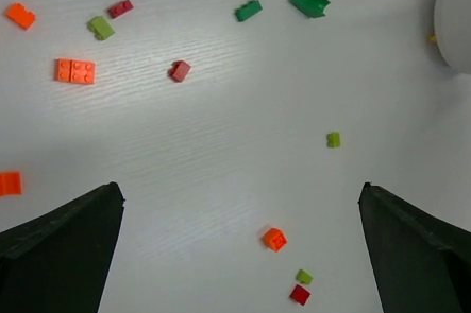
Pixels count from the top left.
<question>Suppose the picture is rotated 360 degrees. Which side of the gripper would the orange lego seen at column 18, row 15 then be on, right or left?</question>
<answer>left</answer>
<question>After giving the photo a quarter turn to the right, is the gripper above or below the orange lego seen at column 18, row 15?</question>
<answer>below</answer>
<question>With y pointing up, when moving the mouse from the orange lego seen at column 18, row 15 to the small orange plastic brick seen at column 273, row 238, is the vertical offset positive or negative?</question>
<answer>negative</answer>
